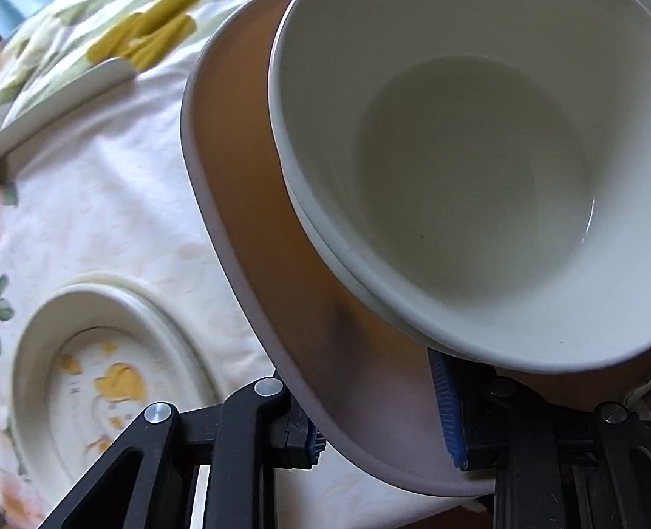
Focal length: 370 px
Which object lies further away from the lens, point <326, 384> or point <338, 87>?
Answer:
The more distant is point <338, 87>.
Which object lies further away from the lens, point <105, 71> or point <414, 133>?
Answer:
Point <105, 71>, by depth.
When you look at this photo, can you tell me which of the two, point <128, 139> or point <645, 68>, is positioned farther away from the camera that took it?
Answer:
Point <128, 139> sits farther back.
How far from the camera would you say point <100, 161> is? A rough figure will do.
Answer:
About 11 inches from the camera.
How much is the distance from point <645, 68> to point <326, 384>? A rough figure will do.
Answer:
Straight line: 5 inches.
